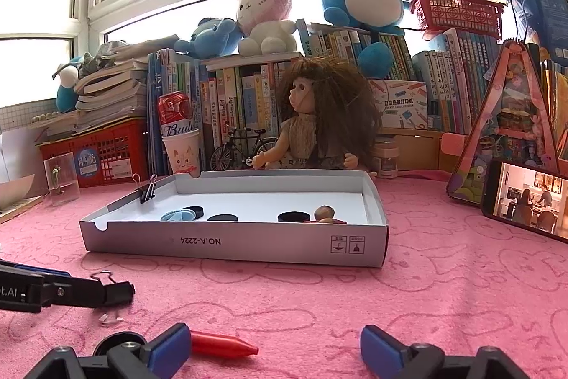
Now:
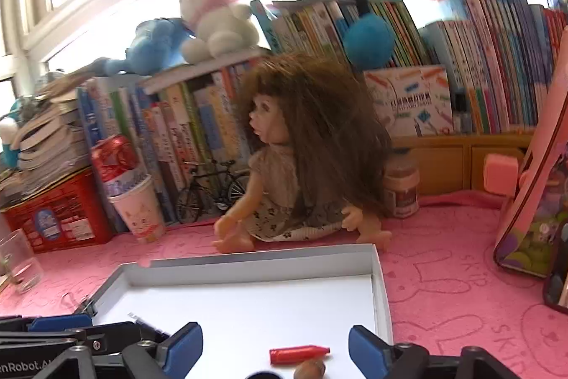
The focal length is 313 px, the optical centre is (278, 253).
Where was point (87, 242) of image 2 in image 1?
[123, 180]
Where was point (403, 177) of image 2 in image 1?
[387, 148]
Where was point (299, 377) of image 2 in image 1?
[318, 213]
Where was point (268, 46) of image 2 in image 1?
[304, 53]
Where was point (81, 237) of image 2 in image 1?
[118, 176]
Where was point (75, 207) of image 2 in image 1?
[121, 148]
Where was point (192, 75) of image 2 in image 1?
[245, 63]
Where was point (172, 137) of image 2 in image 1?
[219, 106]
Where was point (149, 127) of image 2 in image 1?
[203, 95]
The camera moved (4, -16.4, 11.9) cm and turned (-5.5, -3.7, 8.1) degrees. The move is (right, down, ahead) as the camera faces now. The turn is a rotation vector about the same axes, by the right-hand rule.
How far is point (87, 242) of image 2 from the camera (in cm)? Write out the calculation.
Same point in image 1: (123, 180)
Lens distortion: too large to triangulate
Estimated depth ≈ 55.7 cm
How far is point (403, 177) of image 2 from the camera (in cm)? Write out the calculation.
Same point in image 1: (387, 148)
Lens distortion: too large to triangulate
Estimated depth ≈ 35.1 cm
